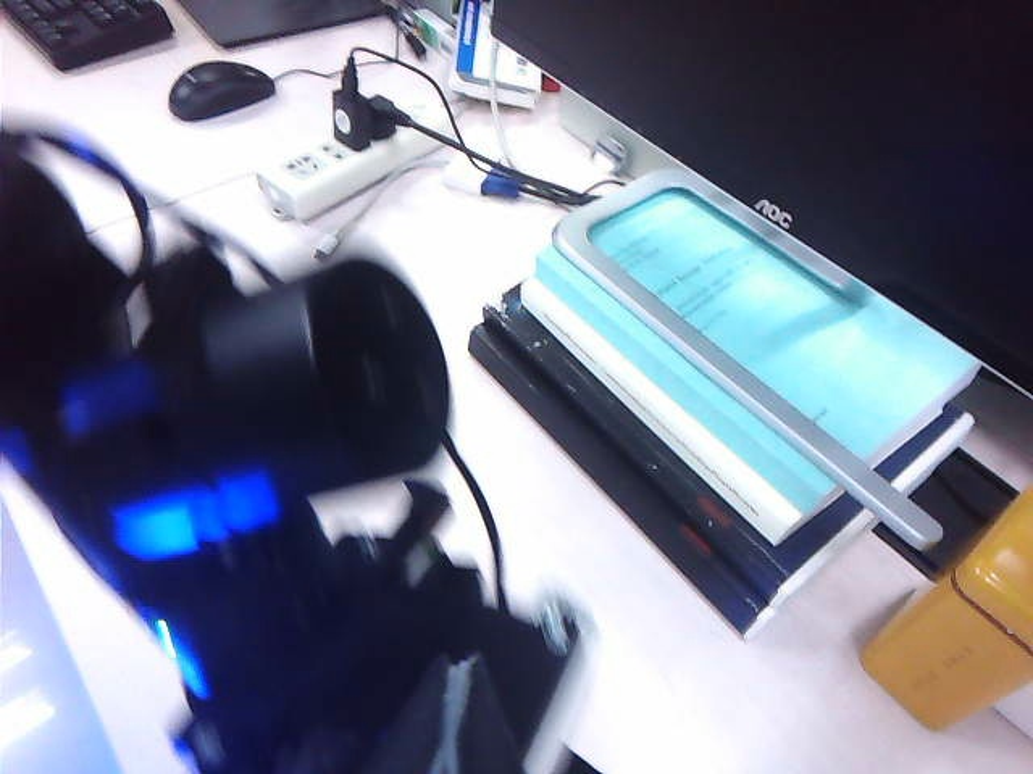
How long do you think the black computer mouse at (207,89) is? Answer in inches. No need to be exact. Around 4 inches, longest side.
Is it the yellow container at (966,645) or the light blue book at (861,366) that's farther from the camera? The light blue book is deeper.
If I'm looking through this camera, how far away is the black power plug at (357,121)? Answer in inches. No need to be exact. It's about 26 inches away.
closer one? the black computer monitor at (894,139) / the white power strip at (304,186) The black computer monitor is closest.
